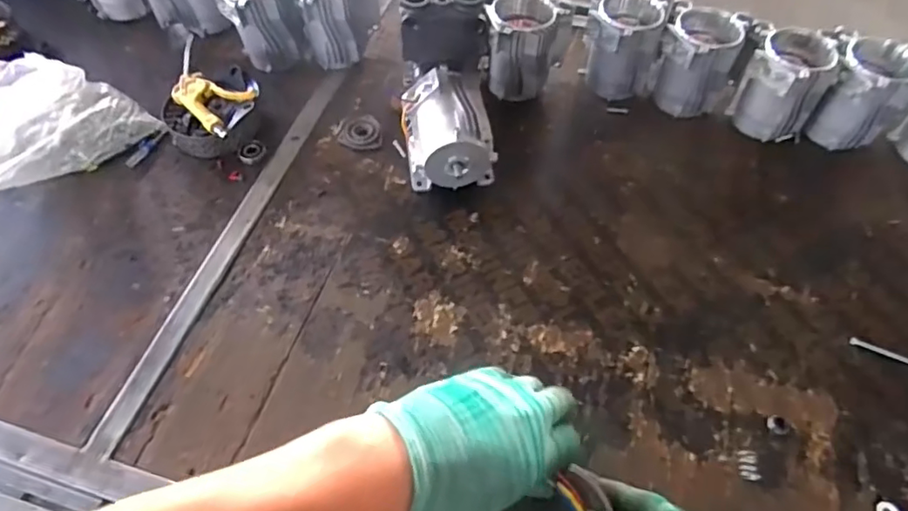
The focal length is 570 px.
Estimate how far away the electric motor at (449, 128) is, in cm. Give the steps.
Endpoints: (444, 66), (444, 187)
Physical size ~ 17.4 cm
Size in pixels = 187 - 66 = 121 px
Distance from the camera = focal length * physical size / size in pixels = 570 * 17.4 / 121 = 82.0 cm
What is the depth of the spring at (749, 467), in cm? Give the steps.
Endpoints: (745, 449), (751, 482)
Physical size ~ 3.6 cm
Size in pixels = sqrt((751 - 745)**2 + (482 - 449)**2) = 34 px
Distance from the camera = focal length * physical size / size in pixels = 570 * 3.6 / 34 = 60.4 cm
